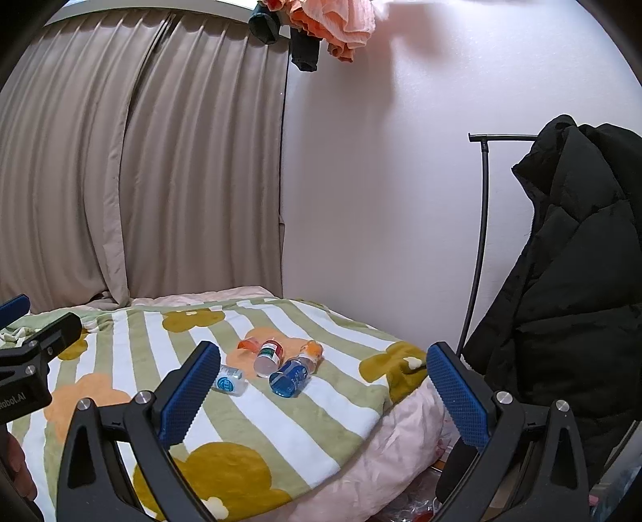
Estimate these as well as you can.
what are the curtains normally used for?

They cover a window to block light and give privacy.

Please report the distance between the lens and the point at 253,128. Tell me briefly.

Approximately 1253 millimetres.

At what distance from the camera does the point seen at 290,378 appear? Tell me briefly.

I'd estimate 487 millimetres.

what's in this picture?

A bedroom corner with small bottles lying on a bed, closed curtains behind it, a dark puffy garment hanging on the right, and gripper jaws in the foreground.

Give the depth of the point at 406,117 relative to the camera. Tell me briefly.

Estimated at 800 millimetres.

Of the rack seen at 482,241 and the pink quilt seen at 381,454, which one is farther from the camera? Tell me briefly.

The rack is the more distant one.

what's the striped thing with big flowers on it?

It's a bed cover.

